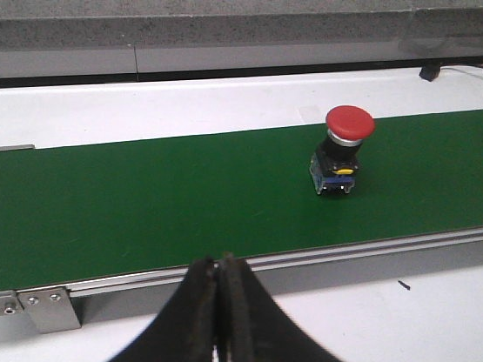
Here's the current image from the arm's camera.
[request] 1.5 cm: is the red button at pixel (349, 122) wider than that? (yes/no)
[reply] yes
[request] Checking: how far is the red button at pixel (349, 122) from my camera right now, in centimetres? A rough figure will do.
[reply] 33 cm
